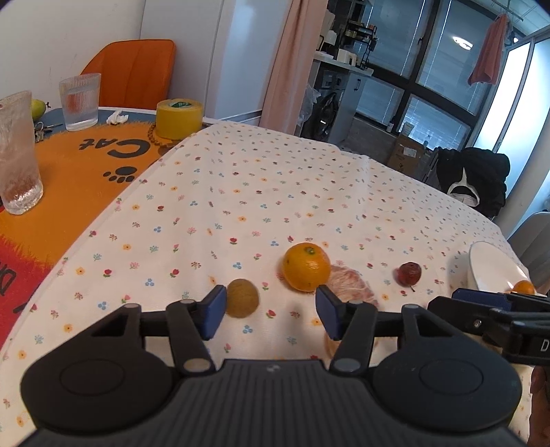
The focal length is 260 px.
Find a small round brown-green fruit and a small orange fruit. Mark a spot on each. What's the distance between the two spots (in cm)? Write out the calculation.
Small round brown-green fruit: at (243, 298), depth ≈ 16.8 cm
Small orange fruit: at (306, 266), depth ≈ 19.2 cm
Offset across the image ≈ 4.9 cm
Depth offset = 19.2 - 16.8 = 2.4 cm
Total distance = √(offset across the image² + depth offset²) = √(4.9² + 2.4²) = 5.5 cm
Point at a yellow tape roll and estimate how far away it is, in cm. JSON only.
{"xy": [178, 117], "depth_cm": 35.0}
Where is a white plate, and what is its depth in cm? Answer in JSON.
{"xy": [491, 272], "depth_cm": 27.1}
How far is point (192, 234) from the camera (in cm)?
20.7
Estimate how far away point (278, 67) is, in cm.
96.1
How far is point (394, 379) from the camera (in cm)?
5.0
